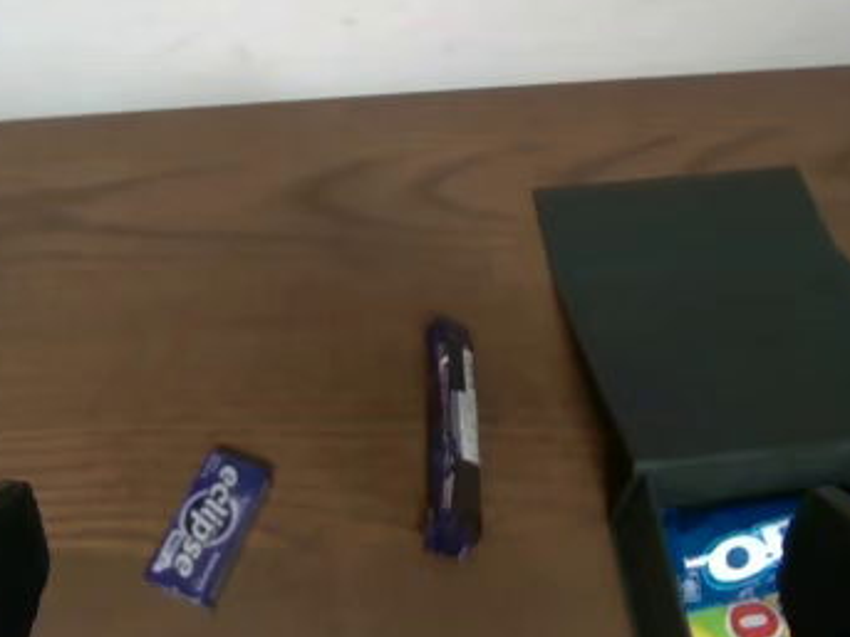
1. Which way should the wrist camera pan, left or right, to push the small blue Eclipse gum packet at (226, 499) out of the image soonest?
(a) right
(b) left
a
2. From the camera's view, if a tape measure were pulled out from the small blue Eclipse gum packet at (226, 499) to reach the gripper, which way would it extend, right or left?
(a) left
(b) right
b
